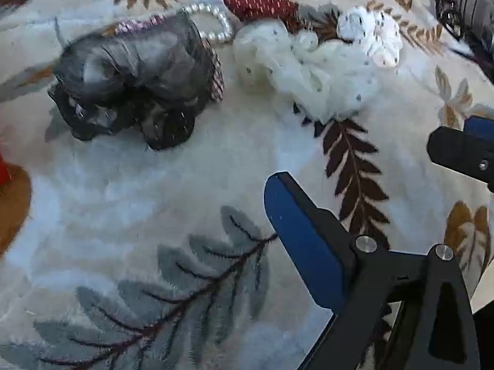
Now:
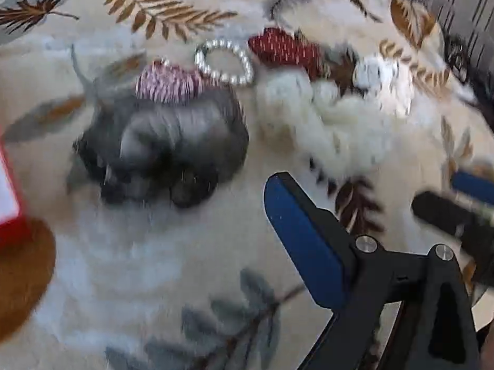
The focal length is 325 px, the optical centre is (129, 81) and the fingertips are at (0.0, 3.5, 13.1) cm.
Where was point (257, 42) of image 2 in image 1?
out of view
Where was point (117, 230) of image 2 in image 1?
[94, 172]
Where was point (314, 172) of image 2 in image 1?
[299, 115]
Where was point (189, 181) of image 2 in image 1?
[165, 126]
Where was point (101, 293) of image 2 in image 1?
[75, 230]
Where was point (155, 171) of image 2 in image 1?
[132, 119]
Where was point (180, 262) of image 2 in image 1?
[158, 201]
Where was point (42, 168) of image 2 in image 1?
[23, 122]
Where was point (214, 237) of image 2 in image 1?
[193, 177]
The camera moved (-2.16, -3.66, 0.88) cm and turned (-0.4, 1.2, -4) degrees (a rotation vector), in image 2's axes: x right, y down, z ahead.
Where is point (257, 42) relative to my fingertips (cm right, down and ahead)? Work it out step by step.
In image 1: out of view, so can't triangulate
Depth by eye ≈ 28.8 cm
Right of the camera ≈ 12.1 cm
Down from the camera ≈ -3.7 cm
Offset = (right, down, depth) - fingertips = (12.1, -3.7, 28.8) - (0.0, 3.5, 13.1) = (12.1, -7.2, 15.7) cm
Is that point where the fingertips would close? no
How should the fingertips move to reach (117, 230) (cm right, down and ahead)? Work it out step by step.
In image 1: (94, 172)
Lens distortion: too large to triangulate
Depth by eye ≈ 17.2 cm
Right of the camera ≈ -0.7 cm
Down from the camera ≈ 8.6 cm
Offset = (right, down, depth) - fingertips = (-0.7, 8.6, 17.2) - (0.0, 3.5, 13.1) = (-0.7, 5.1, 4.1) cm
Is that point where the fingertips would close? no
